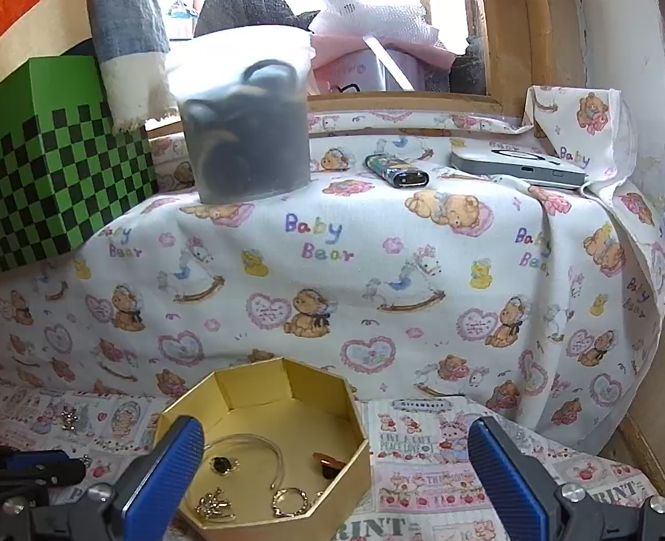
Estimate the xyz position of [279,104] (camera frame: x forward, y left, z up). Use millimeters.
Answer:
(186, 31, 97)

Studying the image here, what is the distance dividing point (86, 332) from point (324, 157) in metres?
0.239

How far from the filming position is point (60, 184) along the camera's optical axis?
16.4 centimetres

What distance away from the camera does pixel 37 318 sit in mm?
224

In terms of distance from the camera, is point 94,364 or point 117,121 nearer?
point 117,121

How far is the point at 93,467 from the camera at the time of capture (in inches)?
7.12

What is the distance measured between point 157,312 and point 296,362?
0.336ft

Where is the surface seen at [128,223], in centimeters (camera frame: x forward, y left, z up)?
(19.9, 13.2, 3.4)

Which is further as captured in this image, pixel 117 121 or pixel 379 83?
pixel 379 83

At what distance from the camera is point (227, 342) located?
0.225m

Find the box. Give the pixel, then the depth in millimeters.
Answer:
(283, 537), 122 millimeters

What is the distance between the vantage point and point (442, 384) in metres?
0.234

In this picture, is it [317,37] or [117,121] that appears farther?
[317,37]

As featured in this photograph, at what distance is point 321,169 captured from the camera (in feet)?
0.895

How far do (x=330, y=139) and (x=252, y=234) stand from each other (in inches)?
5.05

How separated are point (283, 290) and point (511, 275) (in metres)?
0.140

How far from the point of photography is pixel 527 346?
21.3cm

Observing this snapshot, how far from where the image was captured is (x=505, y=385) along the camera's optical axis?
23.1 cm
